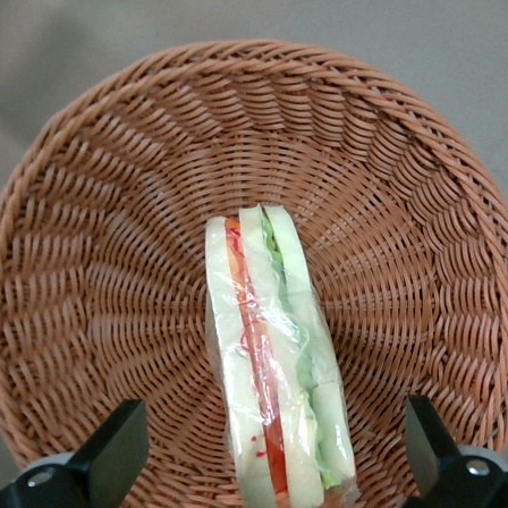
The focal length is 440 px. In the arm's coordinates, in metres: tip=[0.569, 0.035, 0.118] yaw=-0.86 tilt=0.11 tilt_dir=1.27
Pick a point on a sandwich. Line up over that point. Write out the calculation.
Sandwich: pixel (276, 360)
Where the gripper would land: (278, 366)
Error right in the picture ≈ -0.002 m
Error up in the picture ≈ 0.003 m
Picture right, in the arm's axes = (cos(yaw), sin(yaw)) = (cos(-0.86), sin(-0.86)) = (0.652, -0.758)
Picture up, in the arm's axes = (-sin(yaw), cos(yaw)) = (0.758, 0.652)
Move = error right * picture right + error up * picture up = -0.002 * (0.652, -0.758) + 0.003 * (0.758, 0.652) = (0.001, 0.003) m
Goal = tip + move = (0.569, 0.035) + (0.001, 0.003) = (0.570, 0.038) m
Distance to move = sqrt(0.001^2 + 0.003^2) = 0.003 m
Lined up before moving (within 0.02 m)? 0.003 < 0.02, so yes
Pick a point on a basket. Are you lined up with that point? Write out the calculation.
Basket: pixel (87, 248)
Where the gripper would land: (278, 366)
Error right in the picture ≈ -0.126 m
Error up in the picture ≈ 0.042 m
Picture right, in the arm's axes = (cos(yaw), sin(yaw)) = (cos(-0.86), sin(-0.86)) = (0.652, -0.758)
Picture up, in the arm's axes = (-sin(yaw), cos(yaw)) = (0.758, 0.652)
Move = error right * picture right + error up * picture up = -0.126 * (0.652, -0.758) + 0.042 * (0.758, 0.652) = (-0.050, 0.123) m
Goal = tip + move = (0.569, 0.035) + (-0.050, 0.123) = (0.519, 0.158) m
Distance to move = sqrt((-0.050)^2 + 0.123^2) = 0.133 m
Lined up (within 0.02 m)? 0.133 >= 0.02, so no
